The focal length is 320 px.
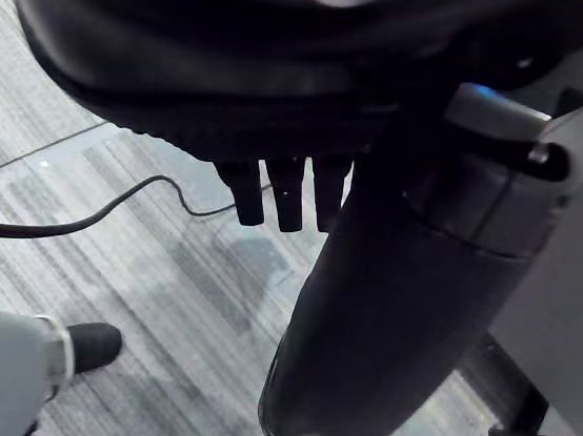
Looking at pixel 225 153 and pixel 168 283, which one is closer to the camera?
pixel 225 153

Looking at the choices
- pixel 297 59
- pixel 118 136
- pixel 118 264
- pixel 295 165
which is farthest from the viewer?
pixel 118 136

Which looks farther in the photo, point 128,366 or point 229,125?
point 128,366

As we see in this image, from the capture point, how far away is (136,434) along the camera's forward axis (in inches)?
20.07

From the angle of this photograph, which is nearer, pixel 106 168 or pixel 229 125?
pixel 229 125

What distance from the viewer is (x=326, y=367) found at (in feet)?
0.256

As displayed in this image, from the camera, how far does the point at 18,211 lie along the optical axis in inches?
23.08

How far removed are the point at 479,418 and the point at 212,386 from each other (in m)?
0.599

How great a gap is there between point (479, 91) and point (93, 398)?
0.653m

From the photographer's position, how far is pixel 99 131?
2.245 ft

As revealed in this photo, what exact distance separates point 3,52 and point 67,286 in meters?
0.502

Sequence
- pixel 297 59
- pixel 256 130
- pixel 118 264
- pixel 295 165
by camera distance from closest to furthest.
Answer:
pixel 297 59 < pixel 256 130 < pixel 295 165 < pixel 118 264

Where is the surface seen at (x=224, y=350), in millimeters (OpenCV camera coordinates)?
(-124, 249, 593)

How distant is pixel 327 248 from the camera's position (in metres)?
0.079

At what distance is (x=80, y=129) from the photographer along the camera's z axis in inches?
26.56

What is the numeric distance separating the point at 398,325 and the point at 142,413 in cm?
60.5

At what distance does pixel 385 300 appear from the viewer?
2.59 inches

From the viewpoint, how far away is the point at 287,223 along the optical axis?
0.627 ft

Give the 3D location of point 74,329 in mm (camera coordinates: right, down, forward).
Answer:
(-329, 171, 504)

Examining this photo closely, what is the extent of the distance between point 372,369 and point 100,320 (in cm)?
60.7

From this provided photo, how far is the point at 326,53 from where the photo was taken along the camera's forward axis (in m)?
0.050

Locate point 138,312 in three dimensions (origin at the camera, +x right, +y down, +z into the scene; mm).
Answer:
(-268, 168, 577)

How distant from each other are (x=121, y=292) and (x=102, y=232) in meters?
0.117
